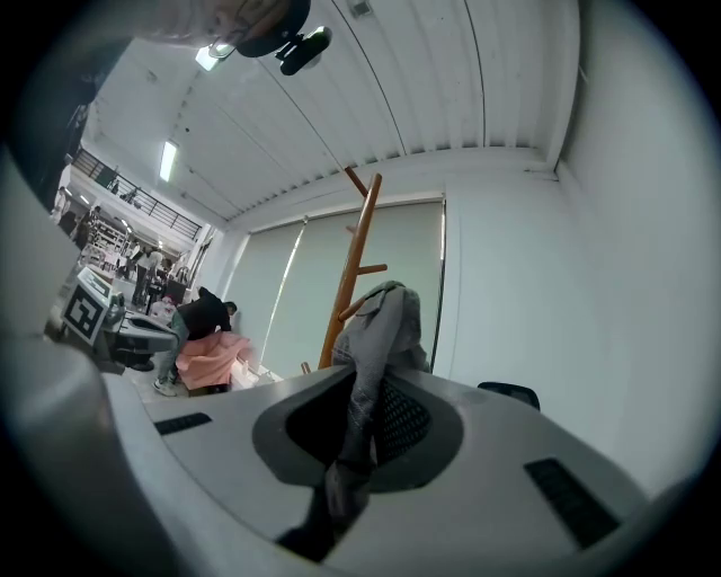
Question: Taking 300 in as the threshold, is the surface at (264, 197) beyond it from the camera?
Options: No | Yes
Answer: No

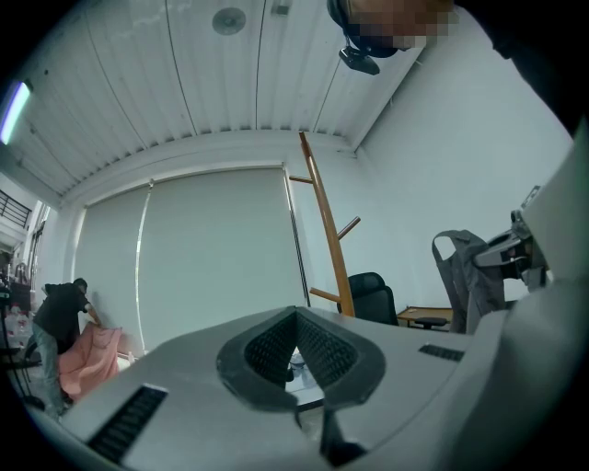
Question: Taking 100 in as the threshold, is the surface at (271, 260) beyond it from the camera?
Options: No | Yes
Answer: No

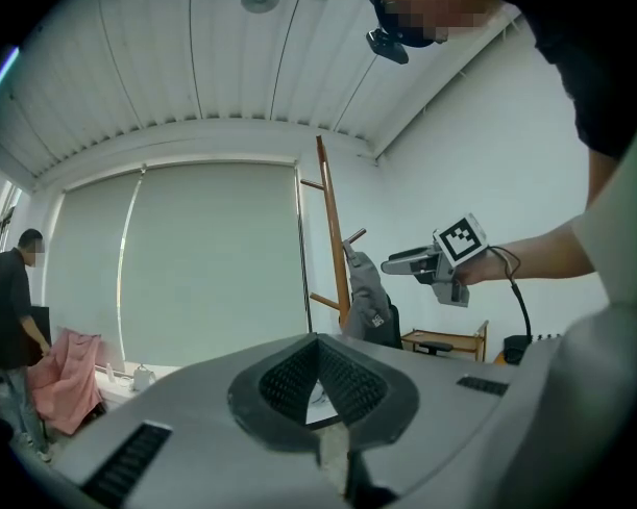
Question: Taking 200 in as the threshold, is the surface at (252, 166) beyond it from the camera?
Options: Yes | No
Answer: No

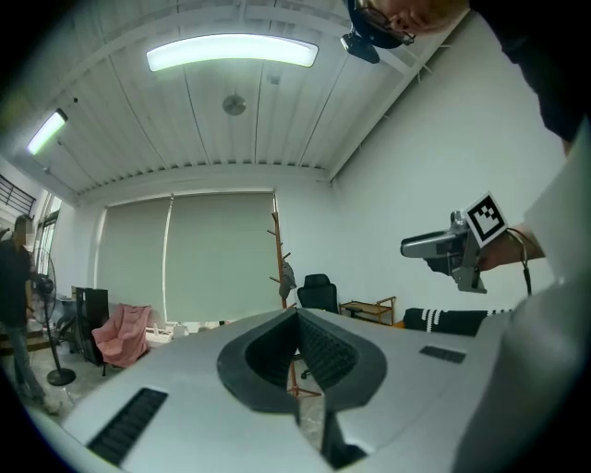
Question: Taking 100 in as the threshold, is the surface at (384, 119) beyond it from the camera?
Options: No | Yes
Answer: No

